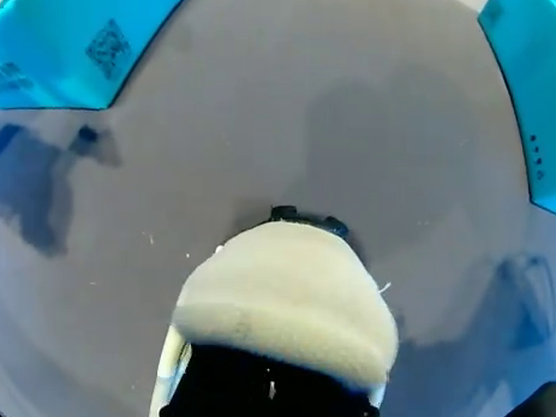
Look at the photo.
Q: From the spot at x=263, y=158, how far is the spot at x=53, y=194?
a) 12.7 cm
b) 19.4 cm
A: b
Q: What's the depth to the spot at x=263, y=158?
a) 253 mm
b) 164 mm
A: b
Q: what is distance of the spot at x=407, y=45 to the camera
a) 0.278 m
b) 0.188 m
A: b
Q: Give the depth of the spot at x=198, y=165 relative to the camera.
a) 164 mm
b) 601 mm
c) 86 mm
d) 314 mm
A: a
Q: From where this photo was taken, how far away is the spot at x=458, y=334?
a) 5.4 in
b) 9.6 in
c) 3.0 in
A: a
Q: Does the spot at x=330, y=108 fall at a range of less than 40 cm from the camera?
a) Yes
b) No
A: a
